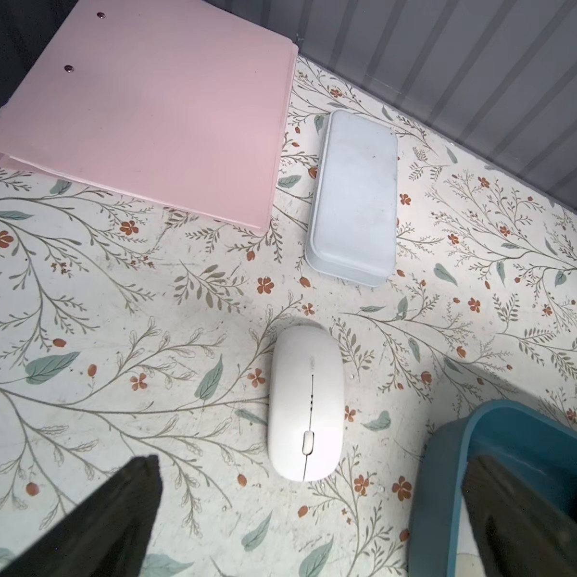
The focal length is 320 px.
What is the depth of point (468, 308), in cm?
35.9
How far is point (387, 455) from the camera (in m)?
0.271
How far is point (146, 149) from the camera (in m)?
0.312
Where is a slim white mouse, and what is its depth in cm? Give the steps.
Position in the image: (305, 405)
Opposite edges: (268, 402), (344, 405)
Size in the image = √((344 − 268)² + (405 − 402)²) = 76 px
Physical size ≈ 5.8 cm
Distance from the camera = focal length × physical size ÷ size in the image = 320 × 5.8 ÷ 76 = 24.4 cm
